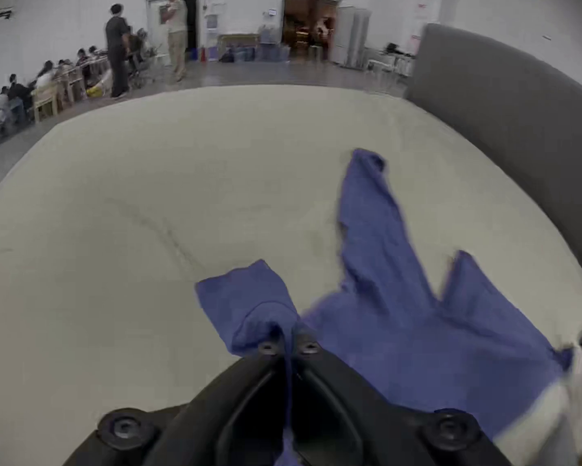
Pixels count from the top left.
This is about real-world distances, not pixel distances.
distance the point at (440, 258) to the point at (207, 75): 477.6 cm
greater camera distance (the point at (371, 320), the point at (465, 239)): the point at (465, 239)
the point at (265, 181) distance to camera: 42.9 cm
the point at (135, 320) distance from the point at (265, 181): 32.0 cm
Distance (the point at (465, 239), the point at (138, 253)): 57.6 cm
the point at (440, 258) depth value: 34.0 cm
